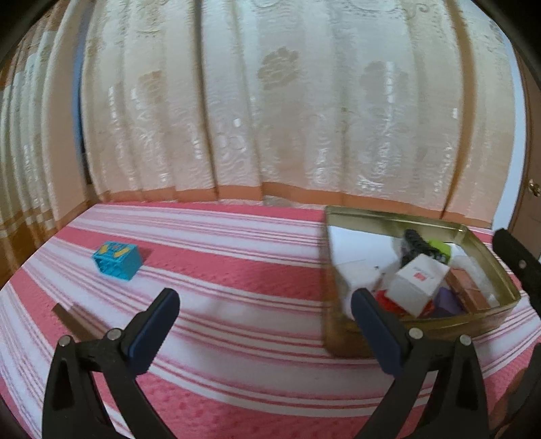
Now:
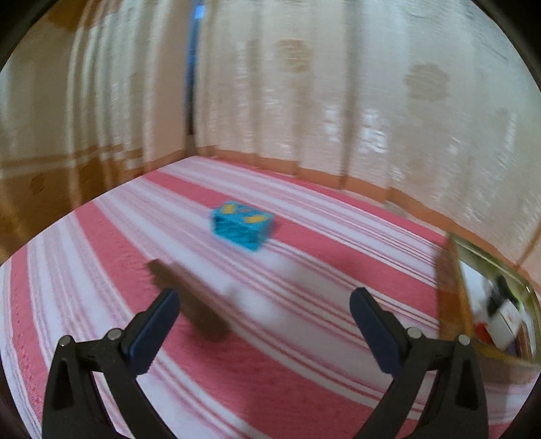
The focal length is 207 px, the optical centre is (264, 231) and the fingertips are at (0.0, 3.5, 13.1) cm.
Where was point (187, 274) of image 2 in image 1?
[82, 312]
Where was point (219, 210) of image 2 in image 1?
[98, 252]
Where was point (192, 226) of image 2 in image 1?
[86, 270]
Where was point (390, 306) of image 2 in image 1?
[252, 301]
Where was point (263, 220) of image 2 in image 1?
[127, 252]
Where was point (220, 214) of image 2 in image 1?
[98, 255]
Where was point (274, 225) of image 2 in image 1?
[146, 252]
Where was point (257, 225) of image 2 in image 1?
[122, 257]
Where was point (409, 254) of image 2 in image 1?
[285, 242]
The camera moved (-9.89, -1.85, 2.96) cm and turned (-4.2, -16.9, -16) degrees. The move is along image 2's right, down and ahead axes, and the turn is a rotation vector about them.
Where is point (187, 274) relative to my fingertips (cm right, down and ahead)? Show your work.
In image 1: (82, 312)
Lens distortion: too large to triangulate
Estimated depth ~ 19.4 cm
Right of the camera ~ -7.7 cm
Down from the camera ~ 4.4 cm
Offset = (right, down, depth) - fingertips = (-7.7, 4.4, 19.4) - (0.0, 3.5, 13.1) = (-7.7, 0.9, 6.3) cm
If I closed now, would that point be between the fingertips? no
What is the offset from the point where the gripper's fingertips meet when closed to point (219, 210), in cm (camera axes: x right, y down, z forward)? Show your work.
In image 1: (98, 252)
Lens distortion: too large to triangulate
Estimated depth ~ 23.7 cm
Right of the camera ~ -5.3 cm
Down from the camera ~ -2.5 cm
Offset = (right, down, depth) - fingertips = (-5.3, -2.5, 23.7) - (0.0, 3.5, 13.1) = (-5.3, -6.0, 10.6) cm
If I closed now, would that point be between the fingertips? no
